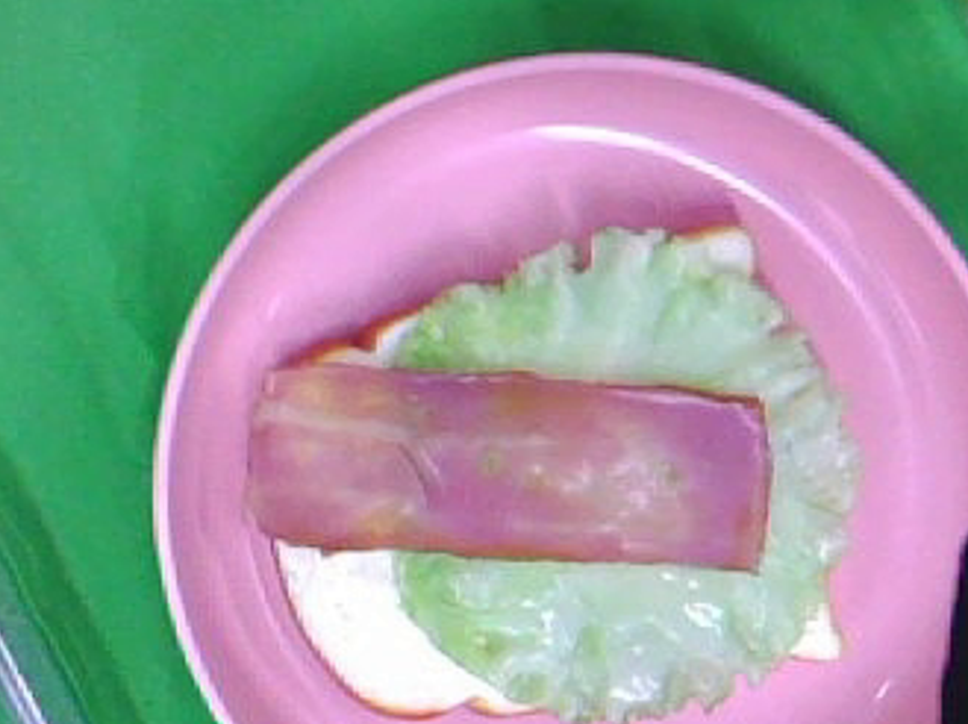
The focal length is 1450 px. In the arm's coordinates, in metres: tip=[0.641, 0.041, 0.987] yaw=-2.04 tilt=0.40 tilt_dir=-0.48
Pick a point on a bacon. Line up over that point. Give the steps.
Bacon: pixel (510, 469)
Going straight down, the gripper lands at: (432, 427)
Offset right in the picture ≈ 0.018 m
Offset up in the picture ≈ -0.010 m
Picture right, in the arm's axes = (cos(yaw), sin(yaw)) = (cos(-2.04), sin(-2.04)) = (-0.452, -0.892)
Picture up, in the arm's axes = (-sin(yaw), cos(yaw)) = (0.892, -0.452)
Move = offset right × picture right + offset up × picture up = 0.018 × (-0.452, -0.892) + (-0.010) × (0.892, -0.452) = (-0.017, -0.012) m
New position = tip + move = (0.641, 0.041) + (-0.017, -0.012) = (0.624, 0.029) m
Distance to move = √((-0.017)² + (-0.012)²) = 0.021 m
Already lined up (within 0.02 m)? 0.021 ≥ 0.02, so no
